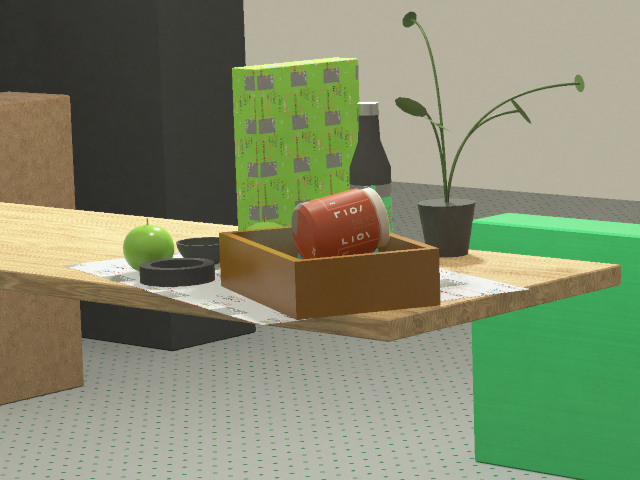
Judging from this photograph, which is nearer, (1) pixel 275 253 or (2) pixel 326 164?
(1) pixel 275 253

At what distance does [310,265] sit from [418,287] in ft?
0.505

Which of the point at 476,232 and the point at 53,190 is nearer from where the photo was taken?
the point at 476,232

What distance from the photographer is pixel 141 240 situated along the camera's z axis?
3.626 m

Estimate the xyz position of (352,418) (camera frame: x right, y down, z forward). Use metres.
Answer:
(0.070, 0.384, 5.484)

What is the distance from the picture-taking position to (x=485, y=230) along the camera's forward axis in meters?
4.955

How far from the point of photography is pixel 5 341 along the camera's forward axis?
18.794 feet

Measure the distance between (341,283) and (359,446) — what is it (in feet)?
6.546

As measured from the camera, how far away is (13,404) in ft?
18.848

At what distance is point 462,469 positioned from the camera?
4.998 meters

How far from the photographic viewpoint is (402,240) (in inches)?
133.30

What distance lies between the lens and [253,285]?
3.393 meters

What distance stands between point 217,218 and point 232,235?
9.532 ft

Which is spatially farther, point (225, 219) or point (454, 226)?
point (225, 219)

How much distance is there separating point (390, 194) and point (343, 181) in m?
0.159

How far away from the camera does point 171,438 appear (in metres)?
5.352

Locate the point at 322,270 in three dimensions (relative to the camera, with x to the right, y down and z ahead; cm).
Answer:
(0.3, 3.9, 325.0)
